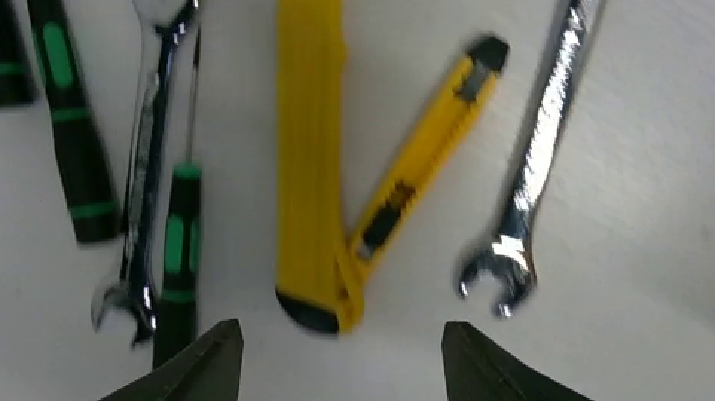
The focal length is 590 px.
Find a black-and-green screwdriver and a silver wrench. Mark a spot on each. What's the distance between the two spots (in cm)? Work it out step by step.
Black-and-green screwdriver: at (81, 156), depth ≈ 21.5 cm
Silver wrench: at (167, 8), depth ≈ 20.6 cm
Offset in the image plane ≈ 6.2 cm
Depth offset = 21.5 - 20.6 = 0.9 cm
Total distance = sqrt(offset in the image plane^2 + depth offset^2) = sqrt(6.2^2 + 0.9^2) = 6.3 cm
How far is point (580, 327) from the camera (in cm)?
22.4
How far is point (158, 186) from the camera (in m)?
0.22
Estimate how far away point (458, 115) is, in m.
0.20
